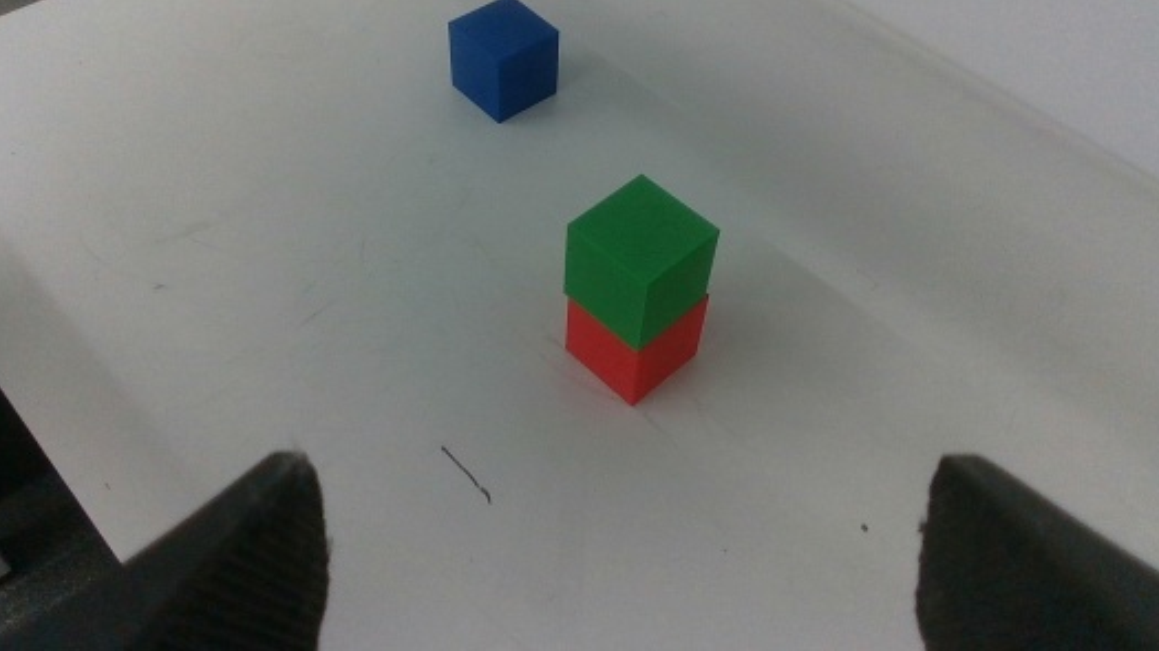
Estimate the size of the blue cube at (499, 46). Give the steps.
Physical span ≈ 7.0 cm
Edges: (482, 7), (527, 107)
Apparent span = sqrt((527 - 482)^2 + (107 - 7)^2) = 110 px
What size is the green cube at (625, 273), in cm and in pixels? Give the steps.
Physical span ≈ 6.9 cm
Edges: (593, 313), (682, 204)
Apparent span = sqrt((682 - 593)^2 + (313 - 204)^2) = 141 px
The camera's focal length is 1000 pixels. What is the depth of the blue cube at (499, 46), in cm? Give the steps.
Depth = focal length * physical span / apparent span = 1000 * 7.0 / 110 = 63.6 cm
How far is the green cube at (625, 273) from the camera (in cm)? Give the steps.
Depth = focal length * physical span / apparent span = 1000 * 6.9 / 141 = 48.9 cm
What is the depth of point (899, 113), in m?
0.682
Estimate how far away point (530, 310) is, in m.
0.554
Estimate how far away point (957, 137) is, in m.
0.669
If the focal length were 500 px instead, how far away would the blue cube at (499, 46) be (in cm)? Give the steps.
Depth = focal length * physical span / apparent span = 500 * 7.0 / 110 = 31.8 cm
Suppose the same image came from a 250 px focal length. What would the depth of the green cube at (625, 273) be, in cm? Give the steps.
Depth = focal length * physical span / apparent span = 250 * 6.9 / 141 = 12.2 cm
